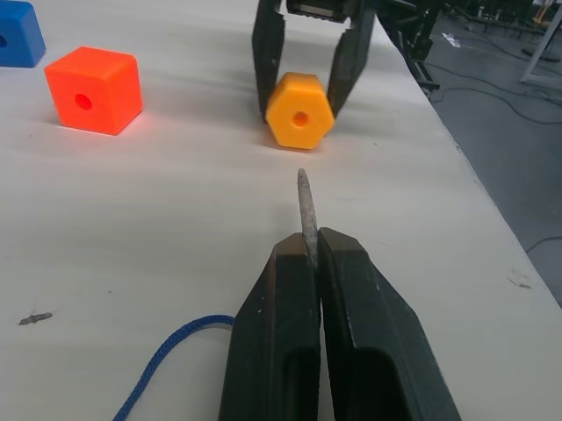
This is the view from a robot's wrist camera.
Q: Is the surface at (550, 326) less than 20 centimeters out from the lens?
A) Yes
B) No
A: A
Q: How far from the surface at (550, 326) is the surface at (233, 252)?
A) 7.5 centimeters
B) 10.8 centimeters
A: B
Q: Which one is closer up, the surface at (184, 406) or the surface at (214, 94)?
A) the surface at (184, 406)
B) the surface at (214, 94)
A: A
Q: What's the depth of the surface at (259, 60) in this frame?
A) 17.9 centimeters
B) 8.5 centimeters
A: A
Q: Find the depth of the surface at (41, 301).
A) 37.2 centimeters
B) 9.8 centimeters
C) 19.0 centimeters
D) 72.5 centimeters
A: B
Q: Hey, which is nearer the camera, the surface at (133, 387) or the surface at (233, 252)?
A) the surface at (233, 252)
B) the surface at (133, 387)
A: B
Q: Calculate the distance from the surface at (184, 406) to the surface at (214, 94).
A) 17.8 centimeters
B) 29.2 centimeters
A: A
